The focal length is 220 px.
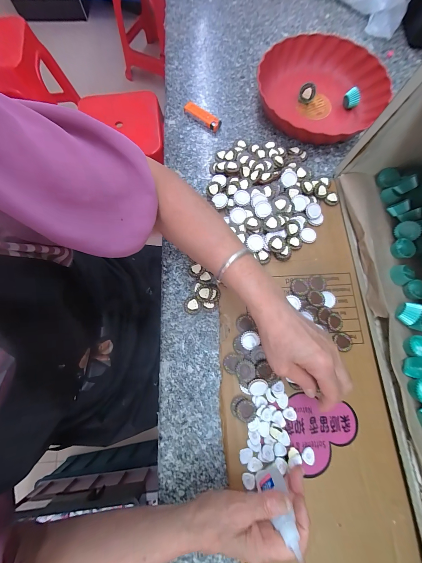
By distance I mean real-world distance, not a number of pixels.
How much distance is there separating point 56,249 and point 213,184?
26.4cm

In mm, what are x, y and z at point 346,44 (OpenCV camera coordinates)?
(263, -460, 431)

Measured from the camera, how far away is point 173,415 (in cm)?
32.1

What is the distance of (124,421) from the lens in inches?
16.00

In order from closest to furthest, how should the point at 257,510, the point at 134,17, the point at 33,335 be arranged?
1. the point at 33,335
2. the point at 257,510
3. the point at 134,17

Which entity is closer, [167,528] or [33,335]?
[33,335]

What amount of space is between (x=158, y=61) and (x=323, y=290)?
1.653 meters

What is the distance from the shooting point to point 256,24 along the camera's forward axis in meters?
0.505

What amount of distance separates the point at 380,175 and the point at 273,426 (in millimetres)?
448

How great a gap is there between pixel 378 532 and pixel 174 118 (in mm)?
729

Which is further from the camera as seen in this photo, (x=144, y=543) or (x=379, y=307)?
(x=379, y=307)

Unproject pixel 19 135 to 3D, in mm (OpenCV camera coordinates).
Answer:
(-134, -102, 155)

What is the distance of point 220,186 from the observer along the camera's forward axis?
0.386 m

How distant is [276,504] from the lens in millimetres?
226

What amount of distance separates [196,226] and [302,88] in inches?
16.31

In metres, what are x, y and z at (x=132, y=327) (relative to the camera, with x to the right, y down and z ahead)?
(-0.142, 0.084, 0.402)

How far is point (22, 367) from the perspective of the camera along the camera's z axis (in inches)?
7.00

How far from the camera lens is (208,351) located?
0.343 m

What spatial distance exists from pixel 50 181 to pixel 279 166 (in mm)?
355

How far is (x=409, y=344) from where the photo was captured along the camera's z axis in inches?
12.61

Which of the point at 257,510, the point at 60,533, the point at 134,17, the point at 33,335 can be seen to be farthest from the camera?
the point at 134,17

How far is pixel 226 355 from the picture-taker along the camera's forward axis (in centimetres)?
33.3

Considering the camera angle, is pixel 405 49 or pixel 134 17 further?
pixel 134 17
